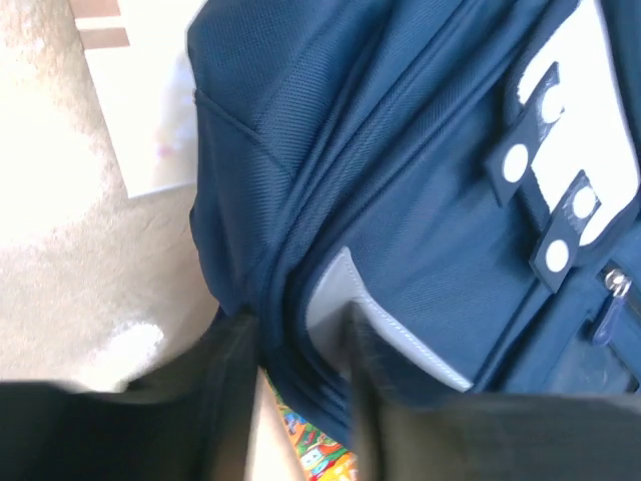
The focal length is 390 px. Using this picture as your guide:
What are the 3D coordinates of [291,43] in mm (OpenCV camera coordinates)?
(-11, -62, 120)

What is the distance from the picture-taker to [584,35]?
0.173 metres

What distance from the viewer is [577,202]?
190mm

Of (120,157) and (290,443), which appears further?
(290,443)

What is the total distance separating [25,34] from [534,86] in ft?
0.711

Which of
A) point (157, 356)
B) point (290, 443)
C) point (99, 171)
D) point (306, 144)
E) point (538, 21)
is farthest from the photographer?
point (290, 443)

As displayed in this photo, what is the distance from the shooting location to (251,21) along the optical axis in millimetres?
122

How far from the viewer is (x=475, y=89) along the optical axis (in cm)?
15.2

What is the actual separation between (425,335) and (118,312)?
15.0cm

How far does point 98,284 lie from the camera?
0.189 m

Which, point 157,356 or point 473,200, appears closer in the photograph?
point 473,200

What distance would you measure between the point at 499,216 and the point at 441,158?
48 millimetres

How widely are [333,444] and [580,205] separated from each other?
189 millimetres

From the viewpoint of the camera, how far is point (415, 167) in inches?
5.69

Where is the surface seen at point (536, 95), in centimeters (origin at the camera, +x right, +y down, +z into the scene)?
(8.9, -6.3, 16.4)

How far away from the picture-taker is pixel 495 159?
161mm

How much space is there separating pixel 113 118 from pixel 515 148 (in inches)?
7.13

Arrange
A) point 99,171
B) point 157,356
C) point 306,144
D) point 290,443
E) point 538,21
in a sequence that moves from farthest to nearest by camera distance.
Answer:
1. point 290,443
2. point 157,356
3. point 99,171
4. point 538,21
5. point 306,144

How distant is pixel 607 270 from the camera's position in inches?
8.62

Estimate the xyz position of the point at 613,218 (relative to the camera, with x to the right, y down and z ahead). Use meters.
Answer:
(0.154, -0.013, 0.207)

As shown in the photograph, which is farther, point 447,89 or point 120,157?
point 120,157

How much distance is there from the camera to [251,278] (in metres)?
0.134

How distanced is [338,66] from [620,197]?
0.173m
